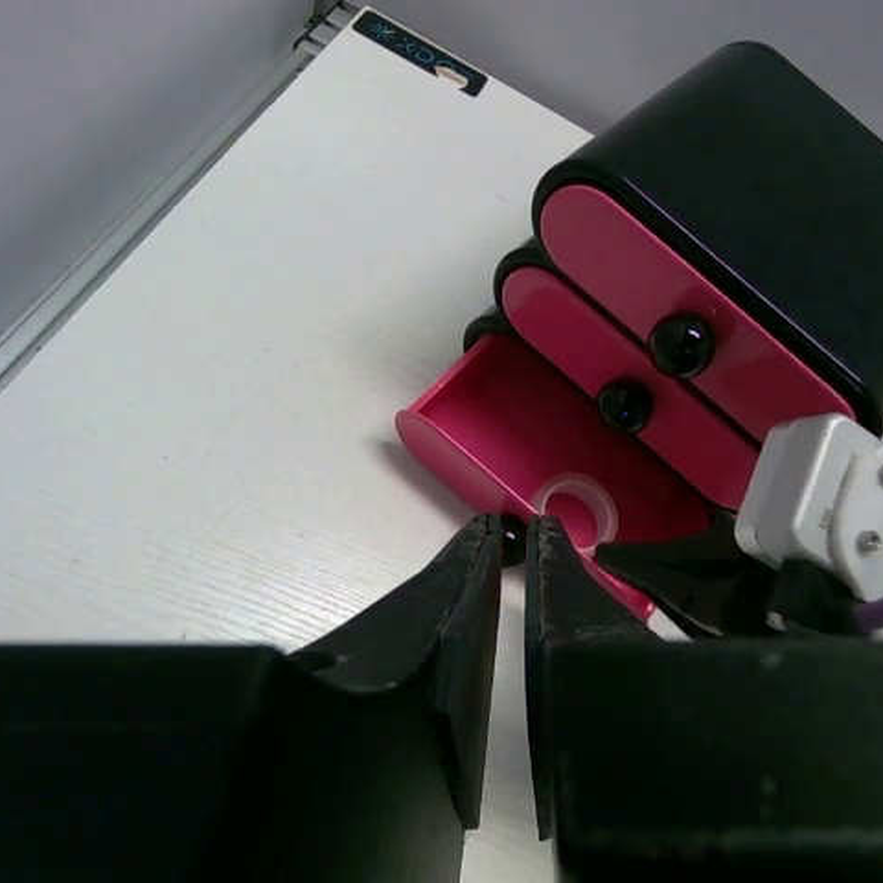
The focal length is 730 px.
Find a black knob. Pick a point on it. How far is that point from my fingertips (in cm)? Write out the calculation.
Where the fingertips would meet: pixel (513, 530), depth ≈ 14.9 cm
Black knob: pixel (683, 341), depth ≈ 31.7 cm
Forward = object depth − fingertip depth = 31.7 − 14.9 = 16.8 cm
Right of the fingertips ≈ 6.8 cm
Down from the fingertips ≈ -6.4 cm
Total distance = √(forward² + right² + down²) = √(16.8² + 6.8² + (-6.4)²) = 19.2 cm
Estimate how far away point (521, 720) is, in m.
0.374
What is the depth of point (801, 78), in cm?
40.9
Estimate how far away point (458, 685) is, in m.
0.096
